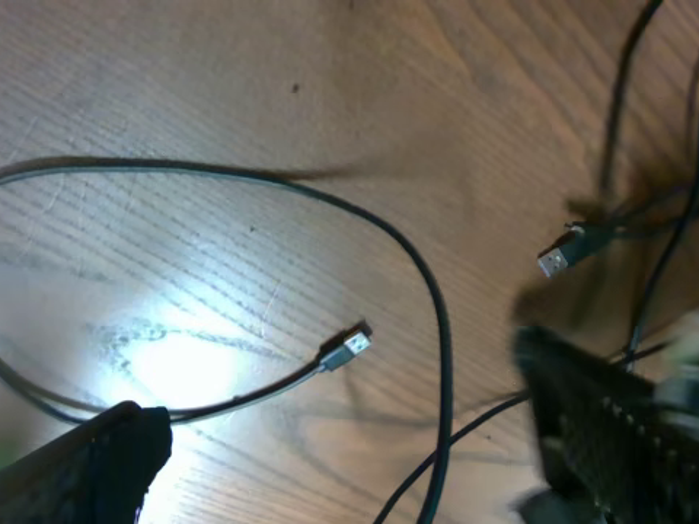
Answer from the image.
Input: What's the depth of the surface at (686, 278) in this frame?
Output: around 29.4 cm
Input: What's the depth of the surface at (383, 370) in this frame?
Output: around 29.1 cm
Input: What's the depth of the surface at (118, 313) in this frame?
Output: around 25.6 cm
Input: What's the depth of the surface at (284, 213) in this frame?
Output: around 24.6 cm
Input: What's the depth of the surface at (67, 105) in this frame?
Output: around 21.6 cm
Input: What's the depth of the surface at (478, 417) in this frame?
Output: around 31.6 cm
